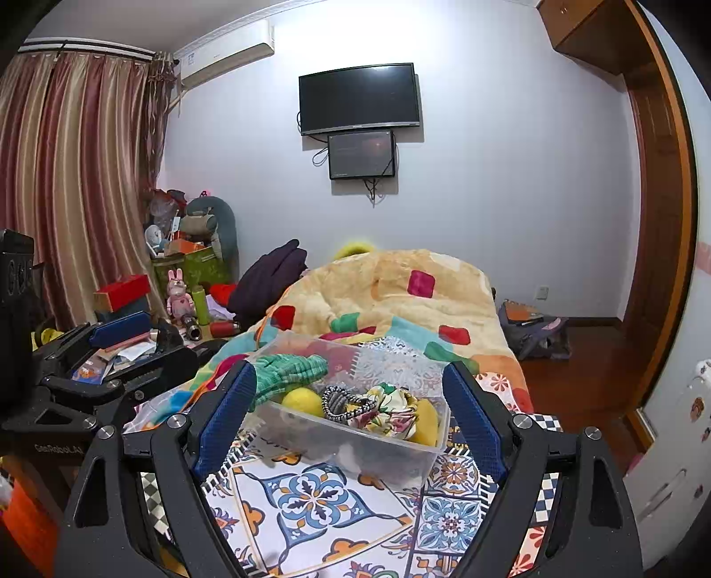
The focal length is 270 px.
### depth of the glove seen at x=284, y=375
About 273 mm

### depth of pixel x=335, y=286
About 927 mm

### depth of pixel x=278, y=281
About 1006 mm

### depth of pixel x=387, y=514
About 198 mm

